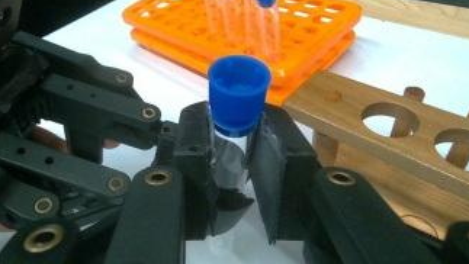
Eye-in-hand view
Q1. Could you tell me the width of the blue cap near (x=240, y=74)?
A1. To fit around the blue cap near (x=240, y=74), the fingers should spread 1.2 cm.

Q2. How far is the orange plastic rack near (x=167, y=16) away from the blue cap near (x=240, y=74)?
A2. The blue cap near (x=240, y=74) lies at a distance from the orange plastic rack near (x=167, y=16) of about 29.7 cm.

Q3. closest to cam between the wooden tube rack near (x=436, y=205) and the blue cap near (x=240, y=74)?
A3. Between the blue cap near (x=240, y=74) and the wooden tube rack near (x=436, y=205), the nearer to the camera turns out to be the blue cap.

